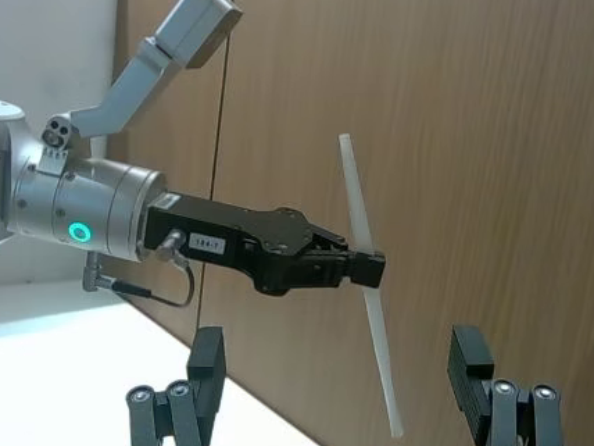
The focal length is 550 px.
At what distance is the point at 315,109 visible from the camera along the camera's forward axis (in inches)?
23.66

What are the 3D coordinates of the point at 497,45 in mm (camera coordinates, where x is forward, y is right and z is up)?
(441, 164, 145)

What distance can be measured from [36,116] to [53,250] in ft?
0.81

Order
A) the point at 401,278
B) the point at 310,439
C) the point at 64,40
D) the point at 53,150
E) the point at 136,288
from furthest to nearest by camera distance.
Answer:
1. the point at 64,40
2. the point at 310,439
3. the point at 401,278
4. the point at 136,288
5. the point at 53,150

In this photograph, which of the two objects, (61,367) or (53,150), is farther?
(61,367)

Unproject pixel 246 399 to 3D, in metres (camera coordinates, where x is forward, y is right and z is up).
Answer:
(0.688, -0.064, -0.223)

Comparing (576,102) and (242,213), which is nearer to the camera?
(242,213)

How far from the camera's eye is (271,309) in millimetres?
675

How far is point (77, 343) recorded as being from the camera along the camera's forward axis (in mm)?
775

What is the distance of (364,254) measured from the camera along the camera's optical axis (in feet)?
1.09

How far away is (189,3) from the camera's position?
28.2 cm

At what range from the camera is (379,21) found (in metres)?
0.53

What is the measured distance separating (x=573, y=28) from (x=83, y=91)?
818 millimetres

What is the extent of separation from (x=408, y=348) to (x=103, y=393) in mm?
377

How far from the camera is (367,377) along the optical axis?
0.56 metres

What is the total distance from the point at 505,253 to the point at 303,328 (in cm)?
26.8

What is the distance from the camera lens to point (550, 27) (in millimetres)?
408

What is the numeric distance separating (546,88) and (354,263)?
0.714 ft

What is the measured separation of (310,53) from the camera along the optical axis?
60.5cm

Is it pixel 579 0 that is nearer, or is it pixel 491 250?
pixel 579 0

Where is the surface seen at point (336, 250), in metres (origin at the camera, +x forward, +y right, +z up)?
(0.333, 0.024, -0.017)

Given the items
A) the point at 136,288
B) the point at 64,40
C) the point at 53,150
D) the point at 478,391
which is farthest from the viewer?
the point at 64,40

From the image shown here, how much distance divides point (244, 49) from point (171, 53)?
0.42m
